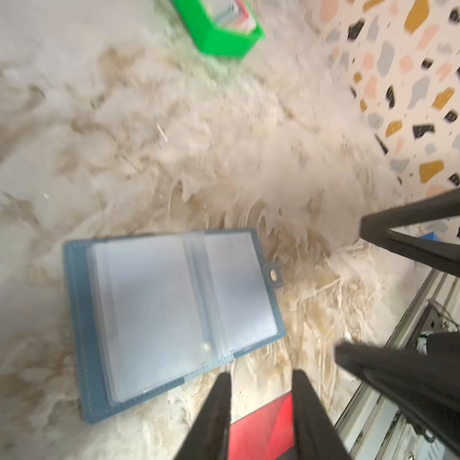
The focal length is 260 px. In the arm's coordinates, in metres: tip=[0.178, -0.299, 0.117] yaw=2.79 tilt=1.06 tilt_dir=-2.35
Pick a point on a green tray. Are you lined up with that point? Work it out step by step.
Green tray: at (218, 42)
Going straight down, the gripper lands at: (167, 380)
Offset right in the image ~ 0.003 m
Offset up in the image ~ 0.334 m
Image right, in the arm's axes = (cos(yaw), sin(yaw)) = (cos(2.79), sin(2.79)) = (-0.939, 0.344)
Image up, in the arm's axes = (-sin(yaw), cos(yaw)) = (-0.344, -0.939)
Move = offset right * image right + offset up * image up = 0.003 * (-0.939, 0.344) + 0.334 * (-0.344, -0.939) = (-0.118, -0.313) m
Target = tip + move = (0.178, -0.299) + (-0.118, -0.313) = (0.060, -0.612) m
Length of the move = sqrt((-0.118)**2 + (-0.313)**2) = 0.335 m
Lined up (within 0.02 m)? 0.335 >= 0.02, so no
